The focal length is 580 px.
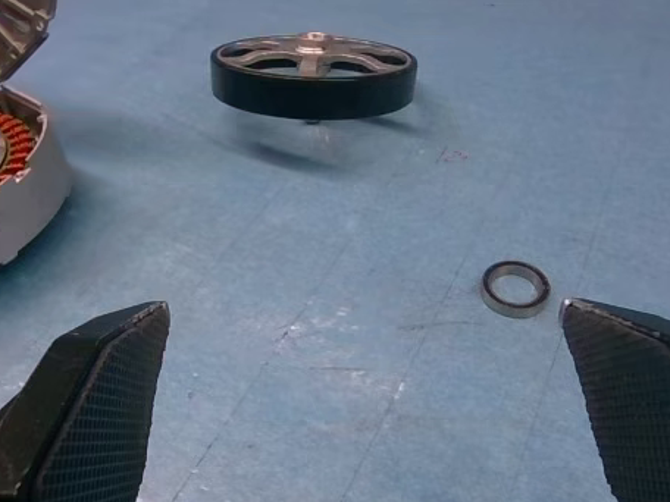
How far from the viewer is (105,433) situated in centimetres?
7.3

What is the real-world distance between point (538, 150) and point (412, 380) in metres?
0.123

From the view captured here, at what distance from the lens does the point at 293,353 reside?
0.571 ft

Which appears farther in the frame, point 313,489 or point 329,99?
point 329,99

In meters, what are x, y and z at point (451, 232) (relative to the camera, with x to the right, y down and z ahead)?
(0.041, -0.006, 0.209)

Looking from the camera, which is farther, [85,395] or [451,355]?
[451,355]

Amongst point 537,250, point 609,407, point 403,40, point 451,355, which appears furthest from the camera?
point 403,40

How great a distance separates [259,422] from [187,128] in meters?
0.149

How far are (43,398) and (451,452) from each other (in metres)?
0.112

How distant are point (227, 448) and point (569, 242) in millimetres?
133

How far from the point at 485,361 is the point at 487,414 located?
1.7cm

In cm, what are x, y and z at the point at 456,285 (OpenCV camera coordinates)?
(3.9, 1.1, 19.2)

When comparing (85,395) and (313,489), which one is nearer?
(85,395)

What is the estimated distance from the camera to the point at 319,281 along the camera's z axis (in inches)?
7.63

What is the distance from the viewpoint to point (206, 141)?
0.817ft

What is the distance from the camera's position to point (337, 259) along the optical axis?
20.0 centimetres

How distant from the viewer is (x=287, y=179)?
9.07 inches

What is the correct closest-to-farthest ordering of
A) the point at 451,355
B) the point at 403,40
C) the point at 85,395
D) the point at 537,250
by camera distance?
the point at 85,395 → the point at 451,355 → the point at 537,250 → the point at 403,40

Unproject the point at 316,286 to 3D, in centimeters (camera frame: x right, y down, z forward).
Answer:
(-0.6, 1.2, 19.2)

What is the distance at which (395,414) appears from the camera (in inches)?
6.28

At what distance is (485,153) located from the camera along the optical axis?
24.1 cm

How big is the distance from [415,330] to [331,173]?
0.081 m

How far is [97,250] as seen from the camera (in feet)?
0.672
